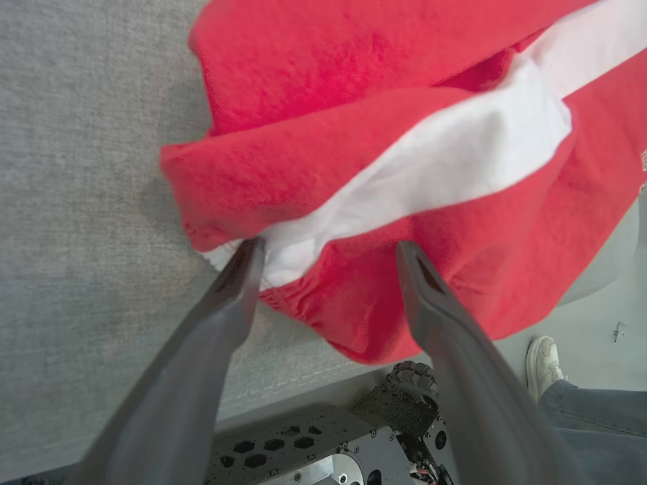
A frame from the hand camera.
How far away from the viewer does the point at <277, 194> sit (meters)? The depth is 0.082 meters.
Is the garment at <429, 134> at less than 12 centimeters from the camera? yep
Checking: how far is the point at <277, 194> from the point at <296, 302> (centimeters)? Somewhere around 4.9 centimeters.
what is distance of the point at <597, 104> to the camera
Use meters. 0.142 meters or so.
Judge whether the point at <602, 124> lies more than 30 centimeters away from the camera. nope
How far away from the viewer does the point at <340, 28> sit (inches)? The point at <340, 28> sits about 3.2 inches away.
